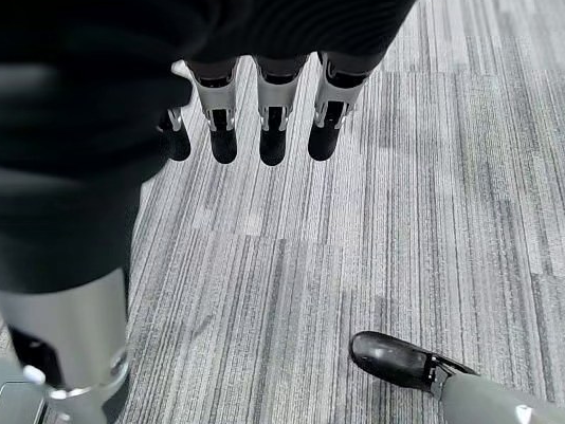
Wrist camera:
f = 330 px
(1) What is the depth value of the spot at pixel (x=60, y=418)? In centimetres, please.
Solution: Looking through the camera, the spot at pixel (x=60, y=418) is about 48.0 cm away.
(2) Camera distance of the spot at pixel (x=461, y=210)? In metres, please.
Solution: The distance between the lens and the spot at pixel (x=461, y=210) is 0.665 m.
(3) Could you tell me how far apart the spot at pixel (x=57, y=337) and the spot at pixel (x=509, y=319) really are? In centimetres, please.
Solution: Measured in 3D, the distance from the spot at pixel (x=57, y=337) to the spot at pixel (x=509, y=319) is 67.4 cm.
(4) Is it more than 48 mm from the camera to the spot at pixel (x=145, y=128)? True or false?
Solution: true
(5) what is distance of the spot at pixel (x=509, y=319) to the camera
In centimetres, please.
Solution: The estimated depth of the spot at pixel (x=509, y=319) from the camera is 57.3 cm.
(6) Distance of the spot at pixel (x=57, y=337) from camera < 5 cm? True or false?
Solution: false
